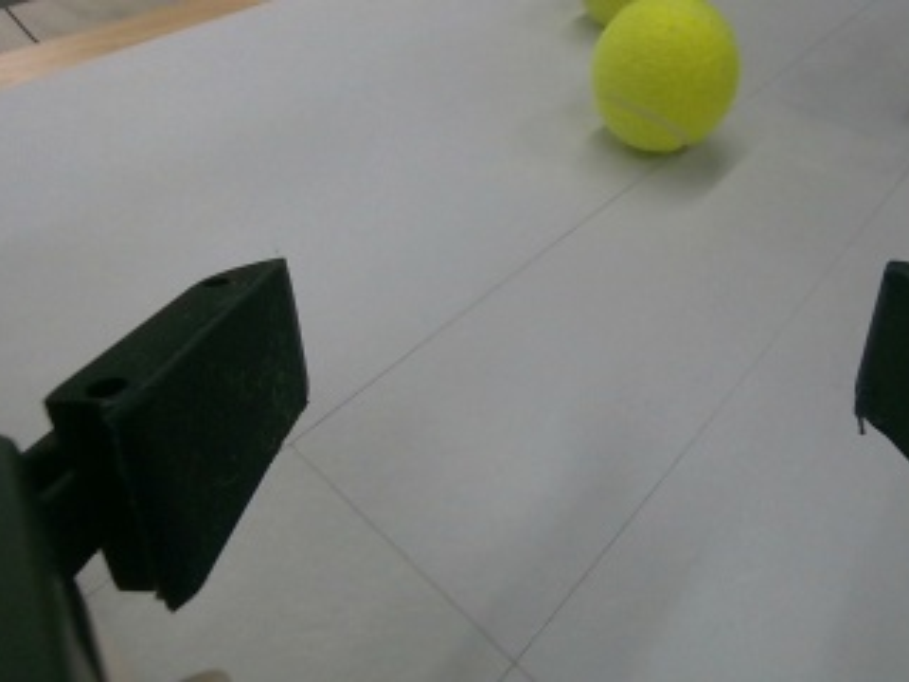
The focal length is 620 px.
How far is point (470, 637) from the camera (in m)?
0.15
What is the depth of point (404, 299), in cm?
22.7
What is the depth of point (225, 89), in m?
0.33
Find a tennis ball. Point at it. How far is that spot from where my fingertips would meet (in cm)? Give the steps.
Where the fingertips would meet: pixel (569, 314), depth ≈ 10.8 cm
Tennis ball: pixel (666, 55), depth ≈ 25.1 cm
Ahead = object depth − fingertip depth = 25.1 − 10.8 = 14.3 cm
Right of the fingertips ≈ 4.6 cm
Down from the fingertips ≈ -11.2 cm
Total distance = √(ahead² + right² + down²) = √(14.3² + 4.6² + (-11.2)²) = 18.7 cm
